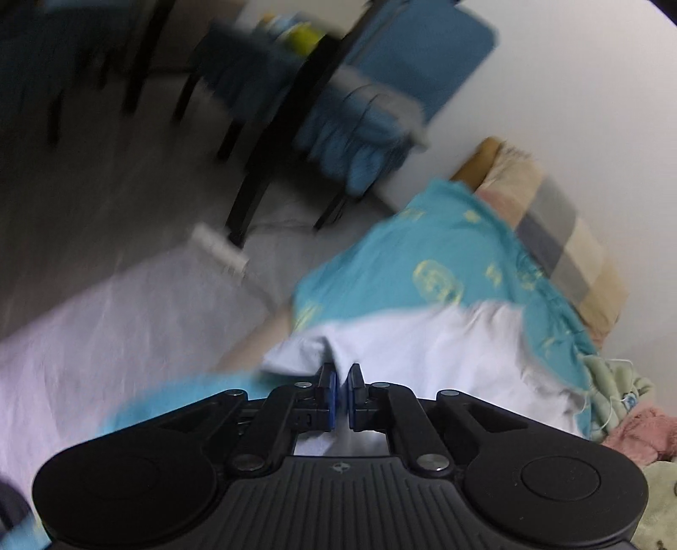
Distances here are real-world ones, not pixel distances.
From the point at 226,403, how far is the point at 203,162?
40.68 inches

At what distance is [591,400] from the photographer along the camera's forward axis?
0.50m

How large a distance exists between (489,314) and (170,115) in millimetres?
1271

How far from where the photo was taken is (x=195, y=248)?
709 mm

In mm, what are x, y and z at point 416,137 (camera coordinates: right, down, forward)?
(218, -451, 812)

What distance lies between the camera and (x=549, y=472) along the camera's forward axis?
0.155 feet

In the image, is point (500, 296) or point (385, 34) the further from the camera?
point (385, 34)

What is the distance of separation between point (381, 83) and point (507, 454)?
1.23 metres

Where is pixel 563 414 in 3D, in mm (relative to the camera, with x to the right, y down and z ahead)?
(296, 160, 320)

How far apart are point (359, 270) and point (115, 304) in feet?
1.67

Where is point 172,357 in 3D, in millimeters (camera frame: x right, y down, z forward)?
(-321, 120, 534)

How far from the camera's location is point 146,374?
1.587 feet

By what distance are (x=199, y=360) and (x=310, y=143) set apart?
648 mm

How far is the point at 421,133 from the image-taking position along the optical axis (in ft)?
2.82

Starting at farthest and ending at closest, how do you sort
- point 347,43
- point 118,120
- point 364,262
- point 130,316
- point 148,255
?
point 118,120 > point 148,255 > point 130,316 > point 347,43 > point 364,262

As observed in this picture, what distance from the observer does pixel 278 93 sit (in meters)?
0.75

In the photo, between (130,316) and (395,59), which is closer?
(130,316)

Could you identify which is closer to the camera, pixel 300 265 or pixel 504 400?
pixel 504 400

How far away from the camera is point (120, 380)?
0.45m

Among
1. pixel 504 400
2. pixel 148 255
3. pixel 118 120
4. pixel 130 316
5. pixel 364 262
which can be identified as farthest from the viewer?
pixel 118 120

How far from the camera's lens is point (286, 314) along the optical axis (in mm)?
267

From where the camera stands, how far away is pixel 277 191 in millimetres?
1011

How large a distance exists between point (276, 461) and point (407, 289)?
295 mm
